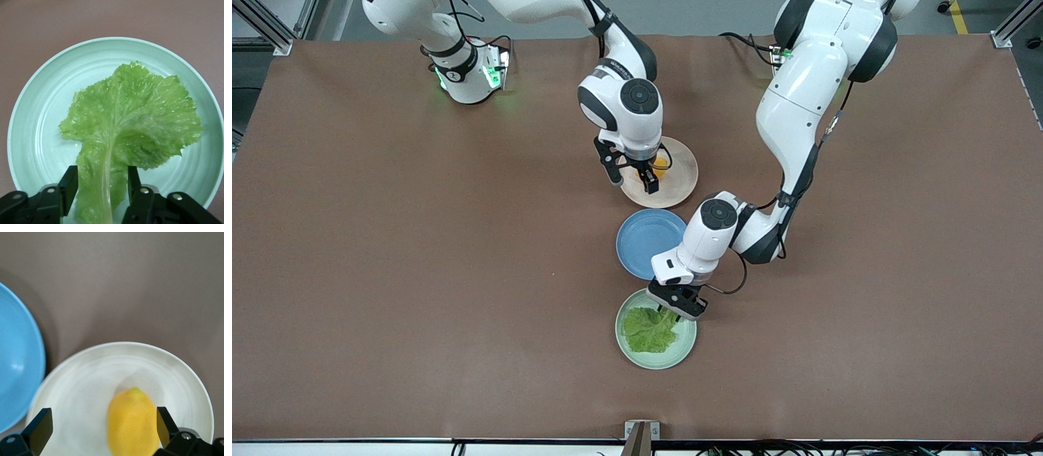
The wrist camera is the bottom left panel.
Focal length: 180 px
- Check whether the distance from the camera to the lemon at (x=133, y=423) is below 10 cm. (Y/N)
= N.
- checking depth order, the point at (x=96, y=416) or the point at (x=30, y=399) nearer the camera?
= point at (x=30, y=399)
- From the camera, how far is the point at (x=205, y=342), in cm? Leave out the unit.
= 23.5
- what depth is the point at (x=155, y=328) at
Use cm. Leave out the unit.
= 22.9
